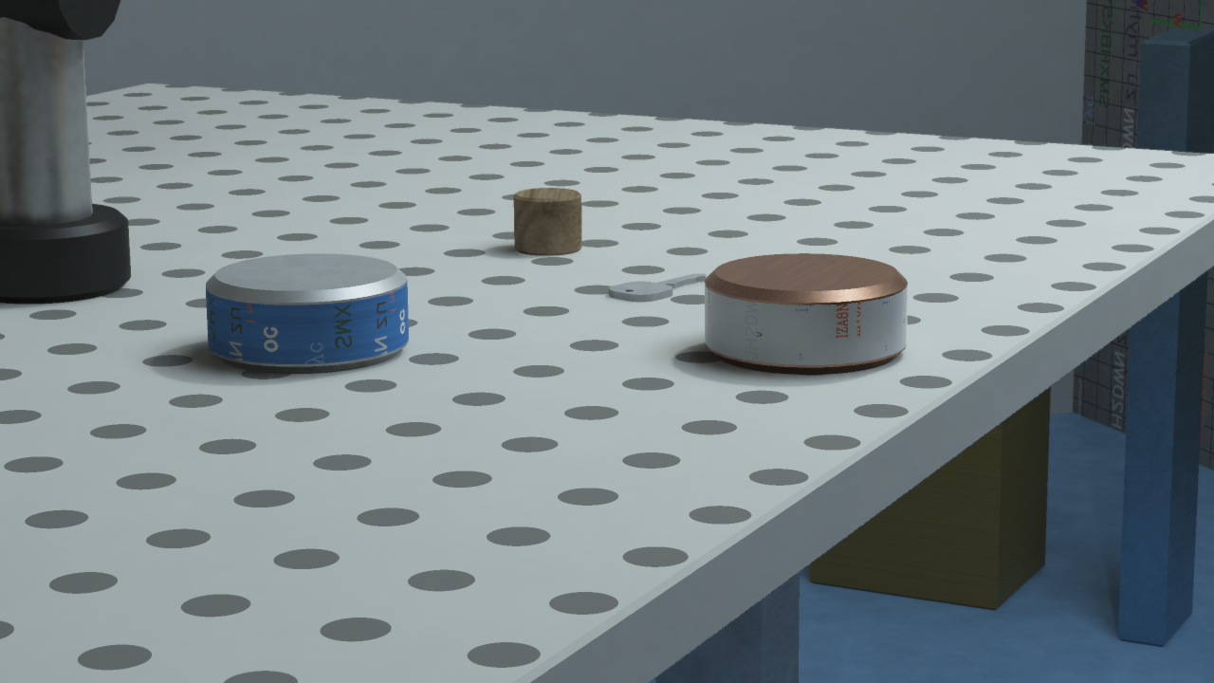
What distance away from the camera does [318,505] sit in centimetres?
90.3

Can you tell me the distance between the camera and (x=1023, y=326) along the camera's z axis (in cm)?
115.6

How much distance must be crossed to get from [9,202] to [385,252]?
0.198 m

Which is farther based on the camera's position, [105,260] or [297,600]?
[105,260]

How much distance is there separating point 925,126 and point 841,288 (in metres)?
3.161

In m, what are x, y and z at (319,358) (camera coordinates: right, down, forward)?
(-0.118, 0.007, 1.079)

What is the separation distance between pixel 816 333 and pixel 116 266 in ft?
1.176

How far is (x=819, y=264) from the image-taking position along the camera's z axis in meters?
1.119

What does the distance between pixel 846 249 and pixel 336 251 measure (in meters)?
0.258

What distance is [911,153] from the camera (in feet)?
5.299

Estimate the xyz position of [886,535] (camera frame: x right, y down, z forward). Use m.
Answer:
(0.371, 0.258, 3.491)

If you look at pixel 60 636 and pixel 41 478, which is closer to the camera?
pixel 60 636

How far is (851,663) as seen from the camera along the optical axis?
325.9 centimetres

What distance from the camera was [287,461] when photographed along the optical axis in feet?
3.136

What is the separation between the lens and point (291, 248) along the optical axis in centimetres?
134.2

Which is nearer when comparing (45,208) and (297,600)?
(297,600)

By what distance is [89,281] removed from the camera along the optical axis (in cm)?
122.1
